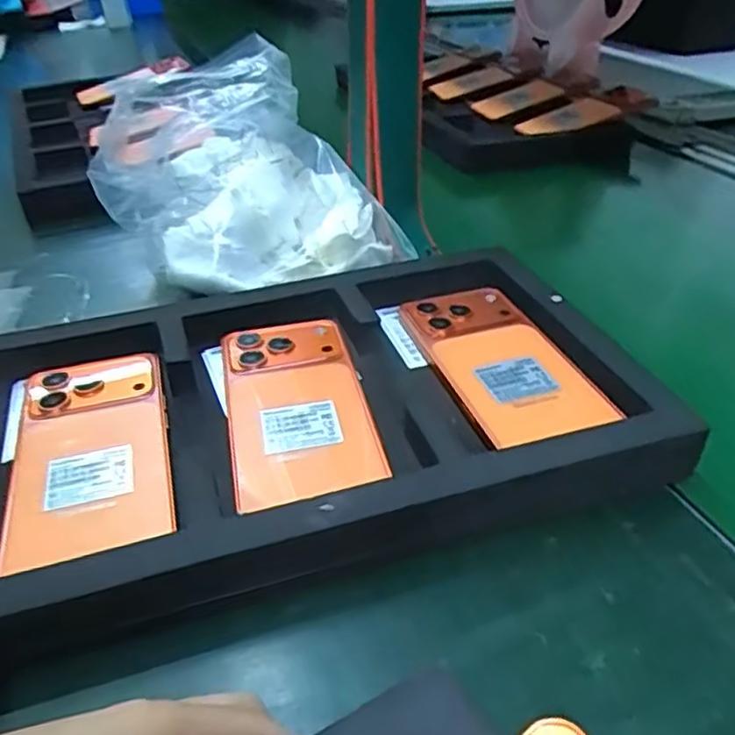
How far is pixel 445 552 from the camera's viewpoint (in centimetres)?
30.9

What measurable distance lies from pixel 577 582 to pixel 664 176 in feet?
4.894

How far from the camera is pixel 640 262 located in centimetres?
175.7

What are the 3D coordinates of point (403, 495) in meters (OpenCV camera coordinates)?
(0.016, 0.056, 0.300)

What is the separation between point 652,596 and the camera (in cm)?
29.0

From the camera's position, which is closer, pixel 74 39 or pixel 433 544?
pixel 433 544

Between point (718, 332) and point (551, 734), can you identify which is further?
point (718, 332)

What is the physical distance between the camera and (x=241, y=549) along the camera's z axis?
28.0cm

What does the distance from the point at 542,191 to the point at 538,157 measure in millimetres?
86

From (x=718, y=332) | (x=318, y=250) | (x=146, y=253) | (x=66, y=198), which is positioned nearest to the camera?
(x=318, y=250)

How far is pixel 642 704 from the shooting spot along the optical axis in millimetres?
255

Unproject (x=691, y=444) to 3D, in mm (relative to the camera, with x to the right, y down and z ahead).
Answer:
(158, 37, 333)

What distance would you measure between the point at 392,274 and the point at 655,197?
1.355 m

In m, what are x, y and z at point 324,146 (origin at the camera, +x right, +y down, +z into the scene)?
(-0.036, -0.186, 0.577)

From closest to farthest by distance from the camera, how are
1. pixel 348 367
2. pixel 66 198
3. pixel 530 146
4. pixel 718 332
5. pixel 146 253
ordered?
pixel 348 367 → pixel 146 253 → pixel 66 198 → pixel 530 146 → pixel 718 332

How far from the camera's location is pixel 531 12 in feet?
3.618

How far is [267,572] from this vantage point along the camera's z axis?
28.7cm

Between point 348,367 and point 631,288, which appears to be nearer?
point 348,367

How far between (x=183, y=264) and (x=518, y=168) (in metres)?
0.473

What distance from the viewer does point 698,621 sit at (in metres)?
0.281

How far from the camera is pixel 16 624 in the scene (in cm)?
26.0

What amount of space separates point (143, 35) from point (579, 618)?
7.078 ft

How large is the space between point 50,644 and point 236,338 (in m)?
0.210
